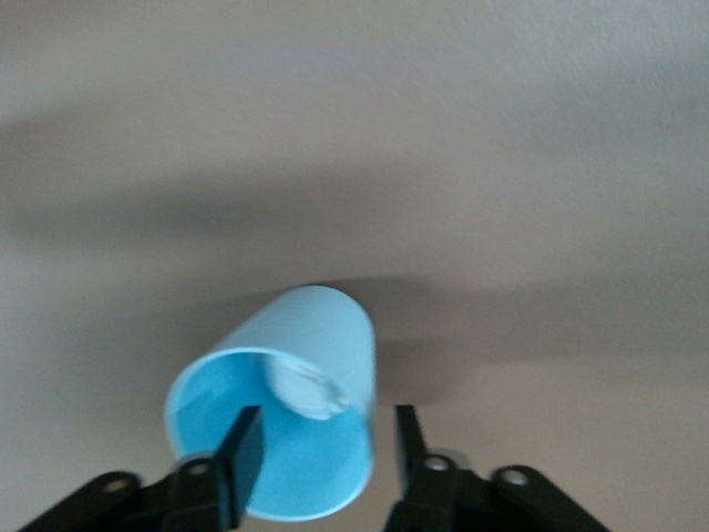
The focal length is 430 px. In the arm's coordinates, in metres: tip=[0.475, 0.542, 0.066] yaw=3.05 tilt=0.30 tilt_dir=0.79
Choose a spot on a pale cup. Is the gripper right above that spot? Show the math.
Pale cup: at (283, 426)
Going straight down, the gripper lands at: (343, 384)
Error right in the picture ≈ -0.026 m
Error up in the picture ≈ -0.017 m
Picture right, in the arm's axes = (cos(yaw), sin(yaw)) = (cos(3.05), sin(3.05)) = (-0.996, 0.091)
Picture up, in the arm's axes = (-sin(yaw), cos(yaw)) = (-0.091, -0.996)
Move = error right * picture right + error up * picture up = -0.026 * (-0.996, 0.091) + (-0.017) * (-0.091, -0.996) = (0.027, 0.015) m
New position = tip + move = (0.475, 0.542) + (0.027, 0.015) = (0.502, 0.557) m
Distance to move = sqrt(0.027^2 + 0.015^2) = 0.031 m
Lined up (within 0.02 m)? 0.031 >= 0.02, so no
